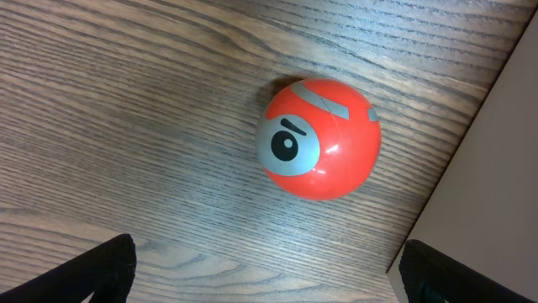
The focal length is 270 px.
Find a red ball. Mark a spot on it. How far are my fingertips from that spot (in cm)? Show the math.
Where the fingertips would meet: pixel (267, 249), depth ≈ 9.5 cm
Red ball: pixel (318, 131), depth ≈ 10.7 cm
Ahead = object depth − fingertip depth = 10.7 − 9.5 = 1.2 cm
Right of the fingertips ≈ 2.0 cm
Down from the fingertips ≈ -4.2 cm
Distance = √(ahead² + right² + down²) = √(1.2² + 2.0² + (-4.2)²) = 4.8 cm
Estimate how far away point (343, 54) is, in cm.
14.8
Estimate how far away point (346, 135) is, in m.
0.108
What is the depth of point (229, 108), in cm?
16.0
